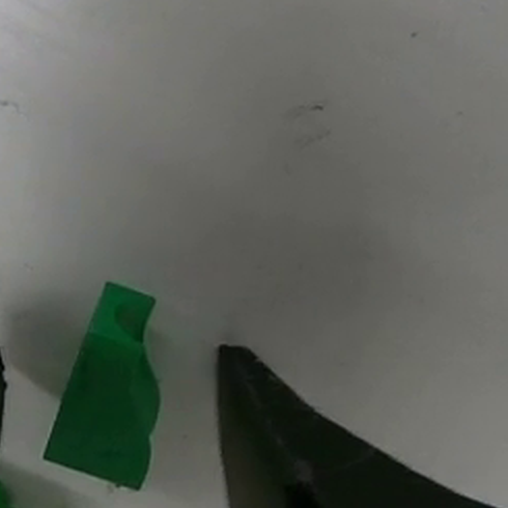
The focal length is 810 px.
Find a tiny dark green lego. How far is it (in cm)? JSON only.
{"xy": [110, 399], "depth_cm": 14.1}
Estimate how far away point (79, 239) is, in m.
0.140
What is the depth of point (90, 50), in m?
0.123
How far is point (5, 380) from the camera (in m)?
0.157
